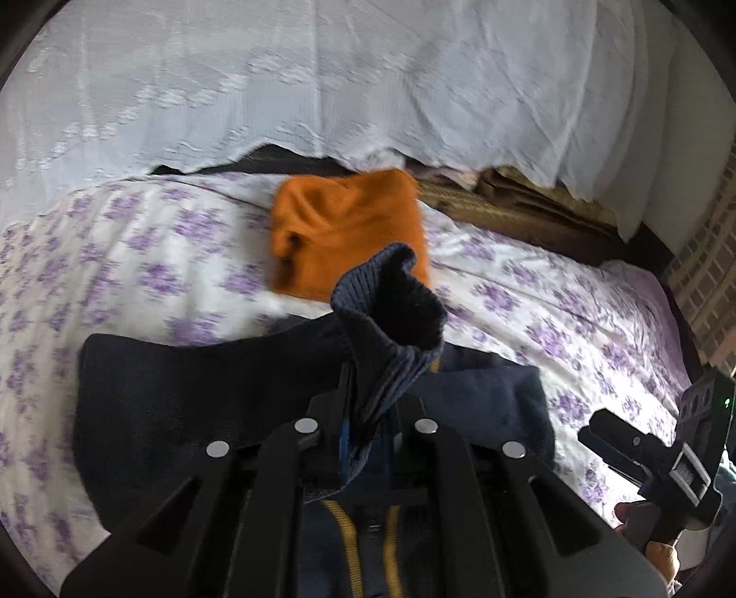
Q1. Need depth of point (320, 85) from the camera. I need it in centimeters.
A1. About 37.1 cm

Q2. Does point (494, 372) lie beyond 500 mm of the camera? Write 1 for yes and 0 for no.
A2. 0

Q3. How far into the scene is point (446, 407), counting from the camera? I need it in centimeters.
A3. About 22.2 cm

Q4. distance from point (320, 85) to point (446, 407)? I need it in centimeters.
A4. About 50.2 cm

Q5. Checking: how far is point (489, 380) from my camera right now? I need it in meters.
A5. About 0.241 m

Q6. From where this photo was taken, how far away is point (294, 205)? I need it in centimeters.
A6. About 31.0 cm

